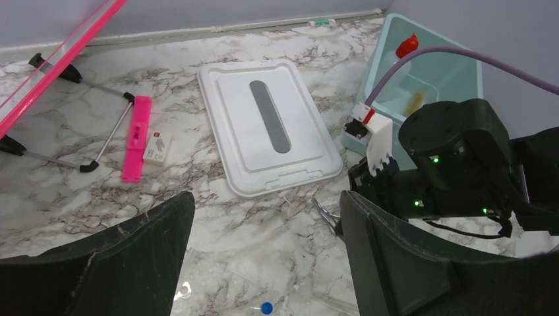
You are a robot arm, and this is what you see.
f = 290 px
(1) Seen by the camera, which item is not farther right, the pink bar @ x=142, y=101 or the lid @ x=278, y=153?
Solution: The pink bar.
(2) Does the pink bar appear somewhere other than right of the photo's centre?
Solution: Yes.
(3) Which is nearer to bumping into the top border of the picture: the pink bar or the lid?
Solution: The pink bar.
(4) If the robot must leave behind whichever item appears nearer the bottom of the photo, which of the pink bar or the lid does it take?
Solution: The pink bar.
